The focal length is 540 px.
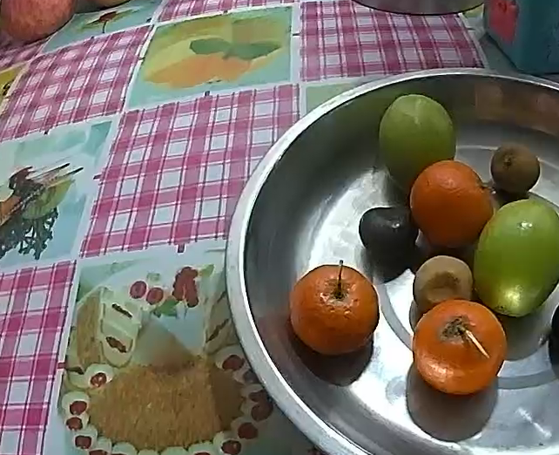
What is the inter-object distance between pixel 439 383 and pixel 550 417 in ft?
0.17

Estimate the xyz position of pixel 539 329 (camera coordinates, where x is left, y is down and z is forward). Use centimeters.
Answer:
(-11.3, 4.1, 21.0)

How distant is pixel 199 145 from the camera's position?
32.0 cm

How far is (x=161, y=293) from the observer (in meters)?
0.26

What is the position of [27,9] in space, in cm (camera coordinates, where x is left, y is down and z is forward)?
(24.5, -22.0, 44.8)

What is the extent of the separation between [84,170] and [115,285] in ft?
0.33

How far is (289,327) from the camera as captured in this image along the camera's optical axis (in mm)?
216

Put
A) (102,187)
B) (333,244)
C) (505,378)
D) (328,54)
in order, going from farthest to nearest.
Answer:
(328,54)
(102,187)
(333,244)
(505,378)

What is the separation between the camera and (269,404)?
21.1 centimetres

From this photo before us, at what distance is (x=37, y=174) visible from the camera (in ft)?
1.11

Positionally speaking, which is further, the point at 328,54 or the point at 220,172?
the point at 328,54

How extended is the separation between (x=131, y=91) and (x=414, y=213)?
23.7 cm

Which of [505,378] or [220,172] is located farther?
[220,172]

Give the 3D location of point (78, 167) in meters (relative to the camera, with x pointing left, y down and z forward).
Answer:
(0.130, -0.043, 0.332)

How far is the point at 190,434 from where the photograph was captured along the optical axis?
0.21 meters

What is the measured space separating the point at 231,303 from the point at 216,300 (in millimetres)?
43

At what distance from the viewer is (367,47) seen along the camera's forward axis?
35.7 cm

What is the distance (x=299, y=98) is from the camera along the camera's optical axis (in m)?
0.33

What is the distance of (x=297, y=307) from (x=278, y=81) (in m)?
0.19

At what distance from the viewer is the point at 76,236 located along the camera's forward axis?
0.29 metres

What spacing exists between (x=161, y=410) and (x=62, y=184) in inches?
6.93

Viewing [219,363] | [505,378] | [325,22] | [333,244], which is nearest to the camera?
[505,378]

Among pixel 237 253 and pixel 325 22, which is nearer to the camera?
pixel 237 253
